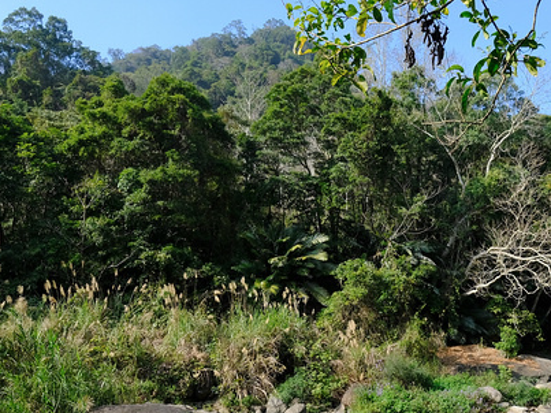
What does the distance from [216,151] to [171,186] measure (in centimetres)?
183

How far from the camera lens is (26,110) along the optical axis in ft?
84.7

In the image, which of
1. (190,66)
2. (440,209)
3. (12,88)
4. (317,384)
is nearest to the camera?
(317,384)

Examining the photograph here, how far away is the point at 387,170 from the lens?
13.8m

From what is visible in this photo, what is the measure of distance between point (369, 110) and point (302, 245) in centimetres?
396

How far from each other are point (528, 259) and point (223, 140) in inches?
343

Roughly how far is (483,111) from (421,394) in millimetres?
9434

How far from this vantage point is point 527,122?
15146 millimetres

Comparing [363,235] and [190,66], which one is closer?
[363,235]

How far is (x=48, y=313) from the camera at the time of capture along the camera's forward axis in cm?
882

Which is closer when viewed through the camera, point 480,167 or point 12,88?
point 480,167

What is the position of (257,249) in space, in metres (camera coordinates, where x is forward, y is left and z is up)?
(14.22, 0.42, -1.14)

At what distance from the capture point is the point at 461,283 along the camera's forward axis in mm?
13422

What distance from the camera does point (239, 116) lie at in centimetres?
2293

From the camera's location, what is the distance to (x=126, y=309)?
9.42 m

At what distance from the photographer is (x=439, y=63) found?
1.89 metres

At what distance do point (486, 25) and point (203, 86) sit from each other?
143ft

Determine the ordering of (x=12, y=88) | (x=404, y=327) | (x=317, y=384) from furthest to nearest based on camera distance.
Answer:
(x=12, y=88), (x=404, y=327), (x=317, y=384)

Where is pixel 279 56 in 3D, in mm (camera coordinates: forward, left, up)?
(58583, -665, 16249)

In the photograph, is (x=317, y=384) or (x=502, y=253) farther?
(x=502, y=253)

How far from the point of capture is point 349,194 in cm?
1506

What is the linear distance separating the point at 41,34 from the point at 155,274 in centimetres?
4101

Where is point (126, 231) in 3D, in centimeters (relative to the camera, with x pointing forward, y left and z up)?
(1288, 340, -60)
